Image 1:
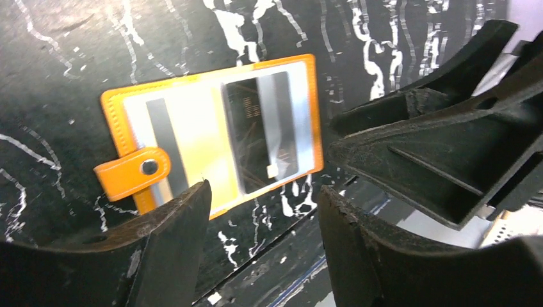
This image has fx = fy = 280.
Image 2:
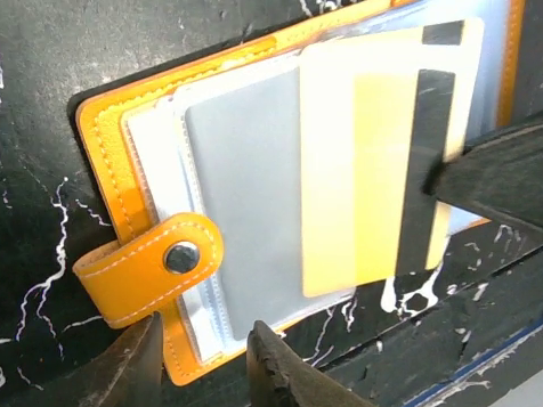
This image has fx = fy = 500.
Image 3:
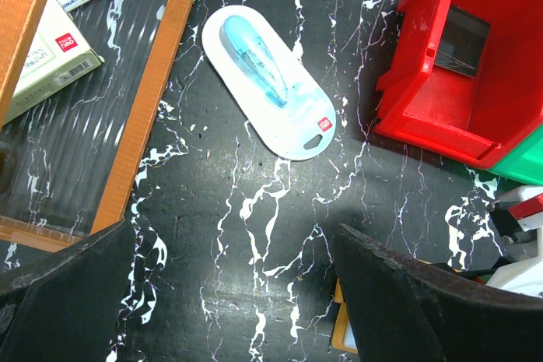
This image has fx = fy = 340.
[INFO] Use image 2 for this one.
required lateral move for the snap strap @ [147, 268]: Left
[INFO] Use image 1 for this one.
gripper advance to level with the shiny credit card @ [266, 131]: 7 cm
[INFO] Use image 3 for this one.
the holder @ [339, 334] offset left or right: Right: 10 cm
